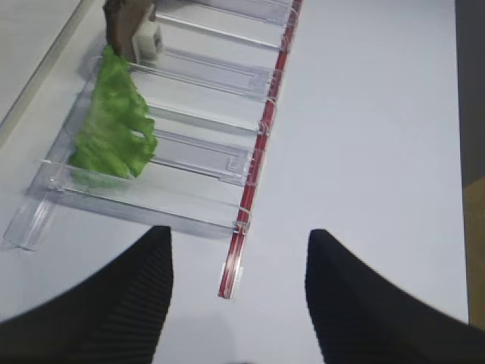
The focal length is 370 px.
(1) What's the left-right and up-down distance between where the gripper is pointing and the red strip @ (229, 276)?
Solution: Left: 1.1 centimetres, down: 12.7 centimetres.
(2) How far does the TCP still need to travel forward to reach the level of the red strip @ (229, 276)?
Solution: Approx. 14.9 centimetres.
